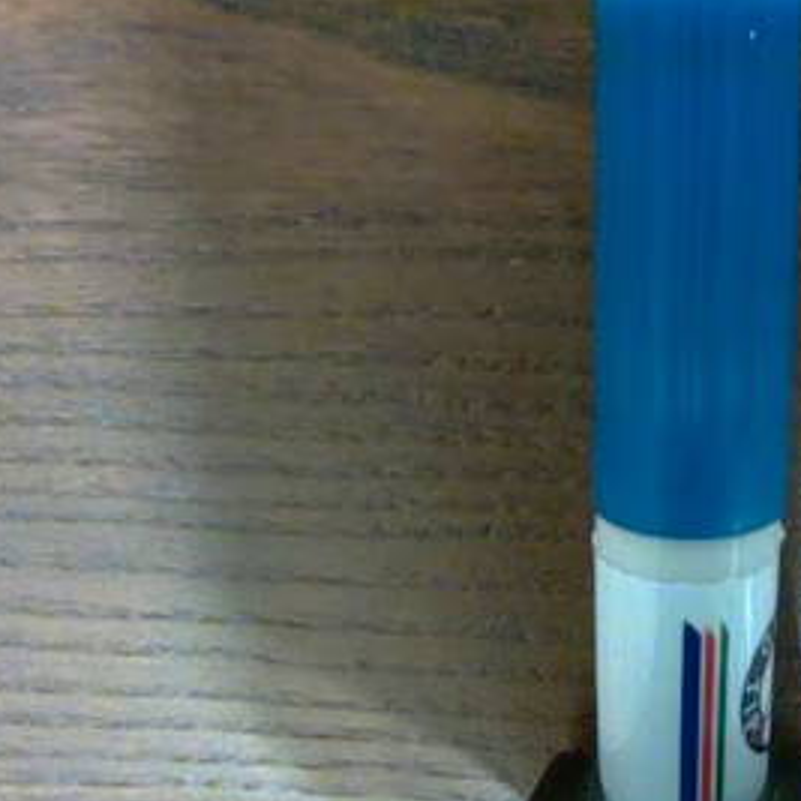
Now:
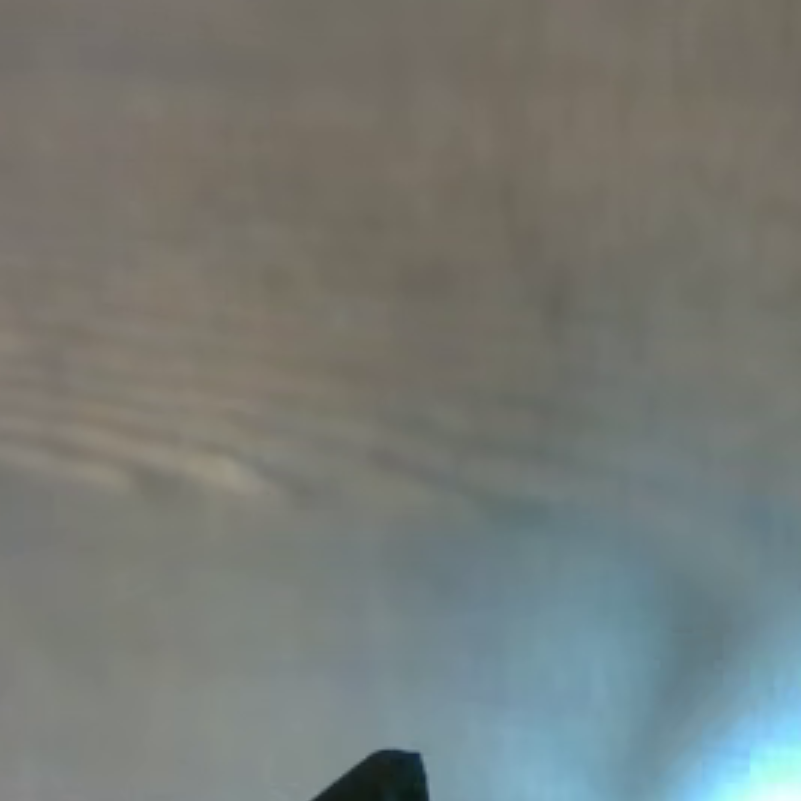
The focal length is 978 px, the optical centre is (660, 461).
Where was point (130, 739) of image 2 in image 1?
out of view
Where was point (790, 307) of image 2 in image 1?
out of view
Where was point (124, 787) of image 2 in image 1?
out of view
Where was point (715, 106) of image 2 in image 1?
out of view
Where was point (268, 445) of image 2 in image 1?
out of view
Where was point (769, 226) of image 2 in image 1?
out of view
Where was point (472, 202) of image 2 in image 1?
out of view
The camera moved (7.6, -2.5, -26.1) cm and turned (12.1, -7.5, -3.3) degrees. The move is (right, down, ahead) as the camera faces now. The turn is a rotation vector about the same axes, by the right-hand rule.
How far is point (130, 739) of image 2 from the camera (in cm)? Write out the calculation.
Match in image 1: out of view, so can't triangulate
Estimated depth ≈ 37.6 cm
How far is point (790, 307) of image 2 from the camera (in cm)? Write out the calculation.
Match in image 1: out of view, so can't triangulate
Estimated depth ≈ 31.3 cm
